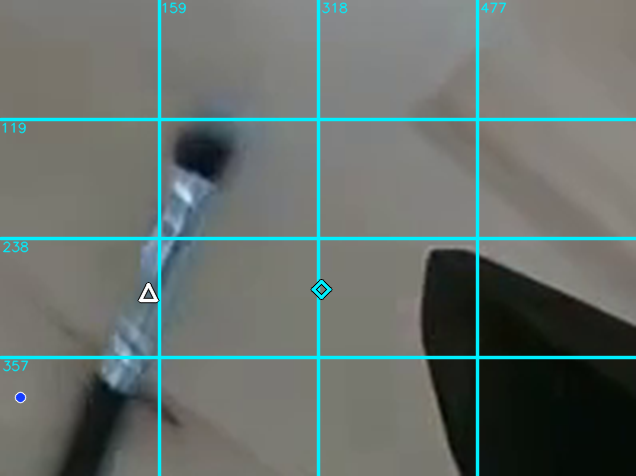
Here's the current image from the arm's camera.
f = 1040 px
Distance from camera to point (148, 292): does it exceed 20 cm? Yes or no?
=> No
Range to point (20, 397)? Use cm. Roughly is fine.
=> Point (20, 397) lies at roughly 14 cm from the camera.
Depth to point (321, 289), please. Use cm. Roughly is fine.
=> Point (321, 289) has a depth from the camera of 15 cm.
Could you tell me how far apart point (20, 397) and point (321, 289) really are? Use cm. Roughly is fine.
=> Between point (20, 397) and point (321, 289), the distance is 4 cm.
